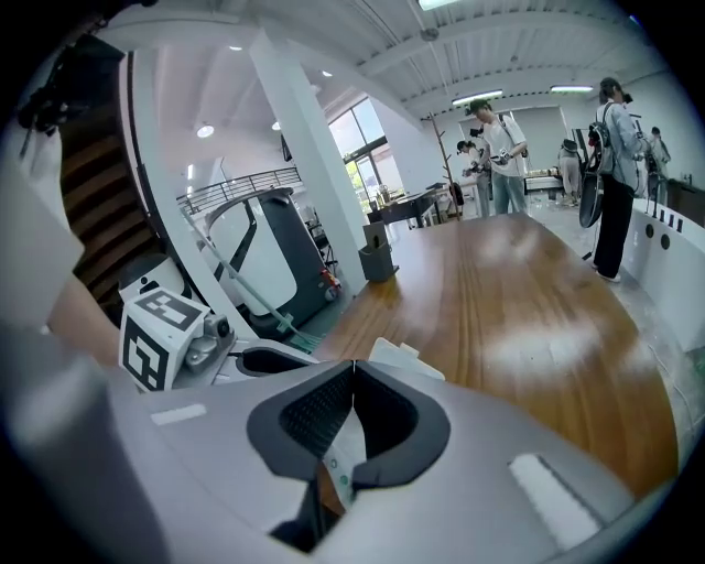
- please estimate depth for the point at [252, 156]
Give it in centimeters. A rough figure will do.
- roughly 497 centimeters
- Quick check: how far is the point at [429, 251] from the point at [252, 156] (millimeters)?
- roughly 7686 millimeters
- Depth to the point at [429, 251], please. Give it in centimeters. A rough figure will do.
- roughly 55 centimeters
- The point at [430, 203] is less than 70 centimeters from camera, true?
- no
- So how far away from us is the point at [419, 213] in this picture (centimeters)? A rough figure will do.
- roughly 125 centimeters
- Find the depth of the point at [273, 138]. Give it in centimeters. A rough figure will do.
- roughly 538 centimeters
